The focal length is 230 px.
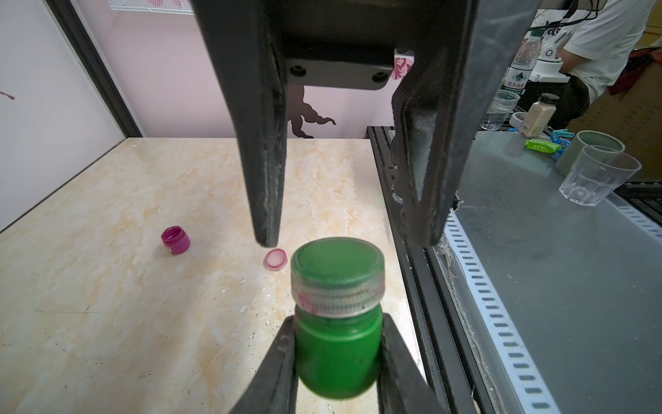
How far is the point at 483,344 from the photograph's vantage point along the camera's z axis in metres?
0.291

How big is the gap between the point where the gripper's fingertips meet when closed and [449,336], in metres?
0.279

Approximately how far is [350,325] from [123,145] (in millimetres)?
850

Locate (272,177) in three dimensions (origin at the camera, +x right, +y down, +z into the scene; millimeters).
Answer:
(-20, -7, 77)

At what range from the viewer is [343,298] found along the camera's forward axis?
0.071 metres

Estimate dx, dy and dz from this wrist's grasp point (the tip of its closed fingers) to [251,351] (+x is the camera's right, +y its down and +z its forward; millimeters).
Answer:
(-101, 125, 188)

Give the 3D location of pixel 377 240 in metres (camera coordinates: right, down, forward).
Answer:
(0.077, 0.070, 0.412)

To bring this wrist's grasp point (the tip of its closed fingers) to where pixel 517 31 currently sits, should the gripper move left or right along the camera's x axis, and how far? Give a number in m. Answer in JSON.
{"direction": "right", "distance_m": 0.052}

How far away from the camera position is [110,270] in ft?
1.184

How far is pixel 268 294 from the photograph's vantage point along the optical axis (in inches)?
13.23

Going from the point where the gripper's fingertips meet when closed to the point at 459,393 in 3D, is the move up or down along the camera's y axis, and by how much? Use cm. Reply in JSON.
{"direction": "down", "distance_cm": 15.3}

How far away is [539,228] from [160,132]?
101.6 centimetres

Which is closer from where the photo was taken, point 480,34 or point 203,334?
point 480,34

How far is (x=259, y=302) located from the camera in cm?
32.7

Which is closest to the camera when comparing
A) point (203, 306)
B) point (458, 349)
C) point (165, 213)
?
point (458, 349)

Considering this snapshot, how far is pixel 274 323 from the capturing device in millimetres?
306

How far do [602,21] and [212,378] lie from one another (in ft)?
5.146

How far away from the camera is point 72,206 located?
1.532 ft

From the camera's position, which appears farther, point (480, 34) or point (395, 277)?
point (395, 277)

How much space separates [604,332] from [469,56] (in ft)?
1.453

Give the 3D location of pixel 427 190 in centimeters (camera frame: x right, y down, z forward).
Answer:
(3.3, -0.2, 8.3)

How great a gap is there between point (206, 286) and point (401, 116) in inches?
14.04

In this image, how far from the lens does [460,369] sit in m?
0.273

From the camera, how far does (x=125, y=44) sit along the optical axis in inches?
23.36

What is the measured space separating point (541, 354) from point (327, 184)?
42.1cm

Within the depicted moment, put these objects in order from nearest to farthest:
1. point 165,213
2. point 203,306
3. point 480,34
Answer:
point 480,34, point 203,306, point 165,213

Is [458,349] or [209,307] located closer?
[458,349]
